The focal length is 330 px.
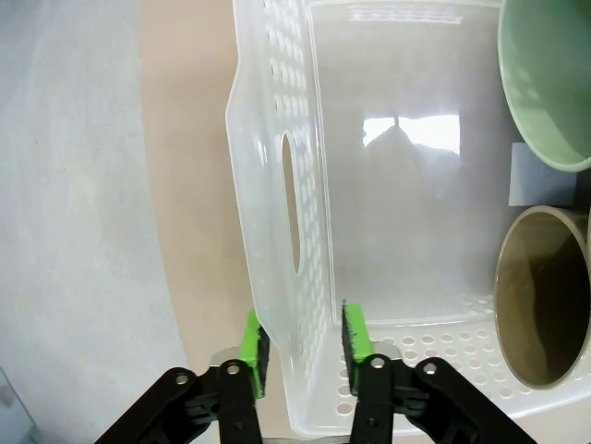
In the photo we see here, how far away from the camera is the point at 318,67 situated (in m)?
0.15

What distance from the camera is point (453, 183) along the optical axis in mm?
163

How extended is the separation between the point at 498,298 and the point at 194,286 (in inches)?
7.51

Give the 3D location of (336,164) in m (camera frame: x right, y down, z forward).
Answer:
(0.021, -0.032, 0.170)

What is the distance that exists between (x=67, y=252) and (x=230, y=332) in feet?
2.38

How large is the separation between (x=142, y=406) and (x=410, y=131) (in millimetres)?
163

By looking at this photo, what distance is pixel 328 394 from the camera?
154 millimetres

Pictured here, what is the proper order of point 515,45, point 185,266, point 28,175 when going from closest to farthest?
point 515,45, point 185,266, point 28,175

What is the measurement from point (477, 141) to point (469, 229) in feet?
0.16

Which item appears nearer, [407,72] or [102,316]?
[407,72]

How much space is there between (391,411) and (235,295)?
0.477ft

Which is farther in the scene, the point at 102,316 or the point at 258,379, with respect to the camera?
the point at 102,316

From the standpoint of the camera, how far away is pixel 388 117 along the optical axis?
0.518 feet

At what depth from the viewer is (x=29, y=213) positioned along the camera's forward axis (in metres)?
0.70

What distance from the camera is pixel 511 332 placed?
0.526 feet

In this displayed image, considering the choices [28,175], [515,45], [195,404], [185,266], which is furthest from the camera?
[28,175]

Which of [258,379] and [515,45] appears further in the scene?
[515,45]

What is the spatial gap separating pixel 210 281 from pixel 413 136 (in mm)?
148

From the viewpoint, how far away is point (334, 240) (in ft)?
0.60

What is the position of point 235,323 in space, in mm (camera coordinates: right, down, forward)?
(-40, 64, 215)

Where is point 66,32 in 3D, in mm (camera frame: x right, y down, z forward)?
(-502, -424, 517)

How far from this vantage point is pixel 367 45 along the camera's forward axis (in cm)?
14.7

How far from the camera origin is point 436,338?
18.7 cm
